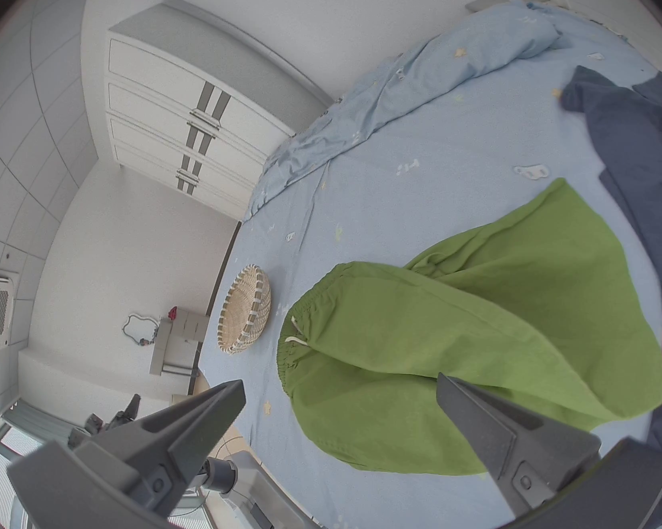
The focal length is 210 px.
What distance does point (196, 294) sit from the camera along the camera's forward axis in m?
3.000

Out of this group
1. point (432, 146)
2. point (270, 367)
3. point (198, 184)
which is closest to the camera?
point (432, 146)

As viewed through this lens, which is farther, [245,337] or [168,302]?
[168,302]

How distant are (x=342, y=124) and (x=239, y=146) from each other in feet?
3.670

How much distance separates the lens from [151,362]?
2133 mm

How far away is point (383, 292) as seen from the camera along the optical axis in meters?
0.264

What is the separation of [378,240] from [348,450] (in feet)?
1.096

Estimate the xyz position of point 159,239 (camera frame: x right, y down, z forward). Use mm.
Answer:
(-2674, -429, 2672)

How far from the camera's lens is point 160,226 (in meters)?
2.700

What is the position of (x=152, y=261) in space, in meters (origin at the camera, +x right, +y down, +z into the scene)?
(-2.733, -0.090, 2.581)

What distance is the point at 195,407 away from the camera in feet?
0.175

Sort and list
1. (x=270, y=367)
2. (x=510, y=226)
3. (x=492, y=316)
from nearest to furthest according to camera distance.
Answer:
1. (x=492, y=316)
2. (x=510, y=226)
3. (x=270, y=367)

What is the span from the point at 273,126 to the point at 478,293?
1441 millimetres

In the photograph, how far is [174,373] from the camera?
2.489 metres

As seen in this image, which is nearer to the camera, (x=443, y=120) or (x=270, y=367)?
(x=443, y=120)

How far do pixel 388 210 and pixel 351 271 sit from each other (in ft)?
0.458

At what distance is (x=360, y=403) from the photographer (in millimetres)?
214

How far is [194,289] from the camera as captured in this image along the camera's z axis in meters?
2.985

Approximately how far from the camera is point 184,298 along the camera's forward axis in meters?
2.854

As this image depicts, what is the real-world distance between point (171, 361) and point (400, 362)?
3.797 metres

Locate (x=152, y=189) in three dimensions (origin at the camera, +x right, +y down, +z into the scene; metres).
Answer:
(-2.866, -1.251, 2.623)

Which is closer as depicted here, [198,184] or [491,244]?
[491,244]

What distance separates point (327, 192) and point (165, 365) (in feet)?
11.860
